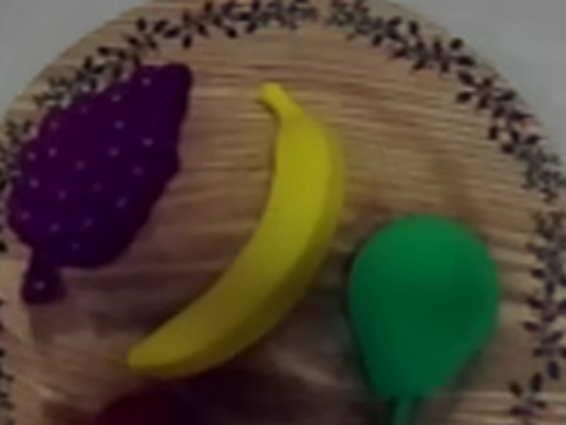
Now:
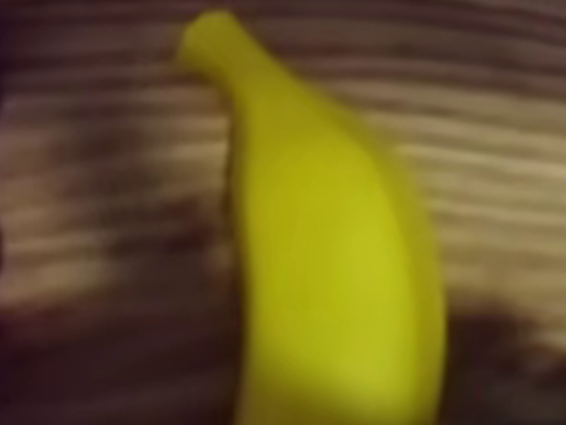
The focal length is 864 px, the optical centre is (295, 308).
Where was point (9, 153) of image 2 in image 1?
[188, 130]
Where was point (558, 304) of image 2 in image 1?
[401, 204]
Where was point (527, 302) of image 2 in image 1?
[387, 202]
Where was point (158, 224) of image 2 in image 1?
[244, 161]
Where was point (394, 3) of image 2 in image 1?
[342, 86]
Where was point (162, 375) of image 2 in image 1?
[238, 217]
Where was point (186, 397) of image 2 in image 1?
[247, 227]
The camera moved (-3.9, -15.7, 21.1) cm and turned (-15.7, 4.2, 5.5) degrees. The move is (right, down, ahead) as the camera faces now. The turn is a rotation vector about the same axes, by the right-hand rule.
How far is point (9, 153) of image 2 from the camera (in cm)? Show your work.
Match in image 1: (188, 130)
Lens distortion: too large to triangulate
Depth ≈ 15.5 cm
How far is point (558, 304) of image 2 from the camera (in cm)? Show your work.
Match in image 1: (401, 204)
Lens distortion: too large to triangulate
Depth ≈ 15.9 cm
